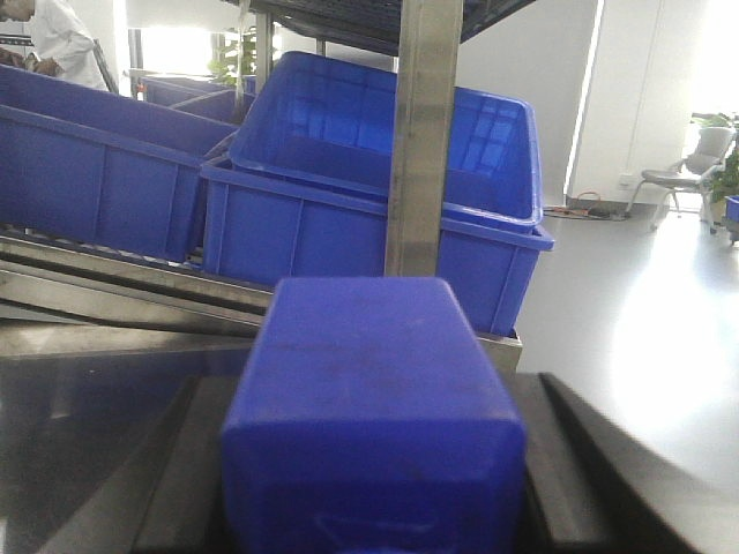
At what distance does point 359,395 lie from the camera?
0.076 metres

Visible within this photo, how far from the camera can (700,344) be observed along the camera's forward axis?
2.468 meters

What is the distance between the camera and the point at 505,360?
0.779 meters

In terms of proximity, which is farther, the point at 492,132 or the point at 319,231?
the point at 492,132

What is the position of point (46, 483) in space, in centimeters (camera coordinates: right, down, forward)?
(-25.4, 18.0, 46.3)

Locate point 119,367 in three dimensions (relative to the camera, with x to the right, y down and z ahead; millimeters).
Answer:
(-275, 123, 649)

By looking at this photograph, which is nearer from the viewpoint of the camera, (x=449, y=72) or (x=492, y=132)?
(x=449, y=72)

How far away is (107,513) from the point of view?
0.075 meters

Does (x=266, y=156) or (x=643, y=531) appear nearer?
(x=643, y=531)

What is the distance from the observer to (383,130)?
39.91 inches

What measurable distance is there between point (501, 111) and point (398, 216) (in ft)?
1.235

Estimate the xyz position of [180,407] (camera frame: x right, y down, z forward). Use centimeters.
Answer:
(-3.0, 2.5, 9.5)

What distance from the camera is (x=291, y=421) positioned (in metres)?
0.071

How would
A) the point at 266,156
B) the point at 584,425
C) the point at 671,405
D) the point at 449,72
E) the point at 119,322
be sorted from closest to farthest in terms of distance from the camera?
the point at 584,425
the point at 449,72
the point at 119,322
the point at 266,156
the point at 671,405

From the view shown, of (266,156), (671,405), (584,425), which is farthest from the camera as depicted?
(671,405)

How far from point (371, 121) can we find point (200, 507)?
3.188 ft

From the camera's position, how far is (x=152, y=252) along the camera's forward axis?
2.762 ft

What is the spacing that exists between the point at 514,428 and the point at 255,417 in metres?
0.032

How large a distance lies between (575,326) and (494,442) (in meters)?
2.738

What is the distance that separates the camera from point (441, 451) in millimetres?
73

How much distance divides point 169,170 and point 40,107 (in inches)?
16.05

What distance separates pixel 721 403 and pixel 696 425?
21.1 centimetres

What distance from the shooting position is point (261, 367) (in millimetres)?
83
